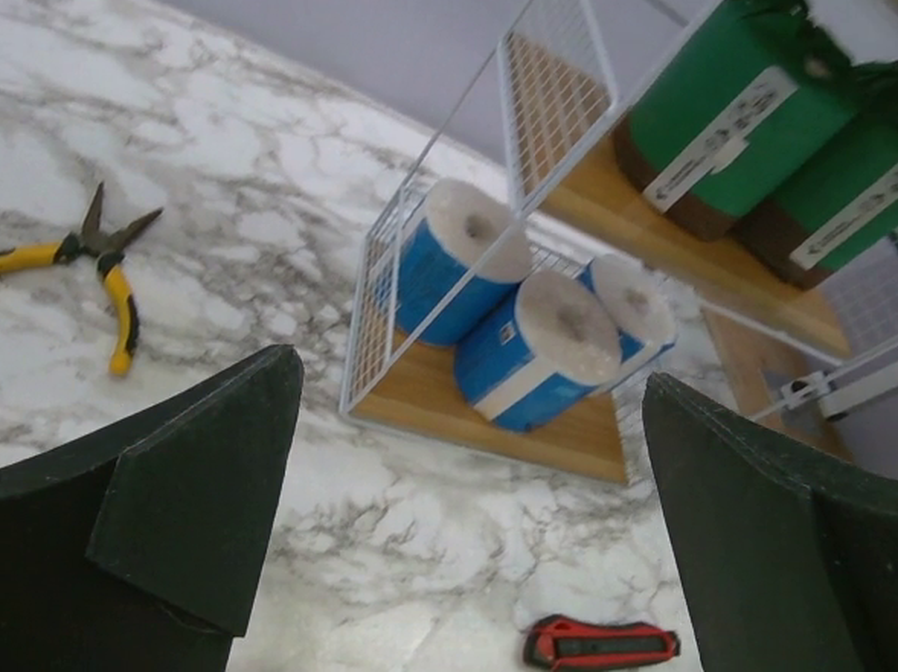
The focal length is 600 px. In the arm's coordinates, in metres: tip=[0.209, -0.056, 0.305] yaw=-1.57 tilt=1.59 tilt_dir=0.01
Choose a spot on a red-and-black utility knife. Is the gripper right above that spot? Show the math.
Red-and-black utility knife: at (563, 645)
Going straight down, the gripper lands at: (199, 634)
Offset right in the picture ≈ 0.250 m
Offset up in the picture ≈ 0.019 m
Picture right, in the arm's axes = (cos(yaw), sin(yaw)) = (cos(-1.57), sin(-1.57)) = (0.001, -1.000)
Picture up, in the arm's axes = (-sin(yaw), cos(yaw)) = (1.000, 0.001)
Move = offset right × picture right + offset up × picture up = 0.250 × (0.001, -1.000) + 0.019 × (1.000, 0.001) = (0.019, -0.250) m
New position = tip + move = (0.209, -0.056) + (0.019, -0.250) = (0.228, -0.306) m
Distance to move = √(0.019² + (-0.250)²) = 0.251 m
Lined up (within 0.02 m)? 0.251 ≥ 0.02, so no
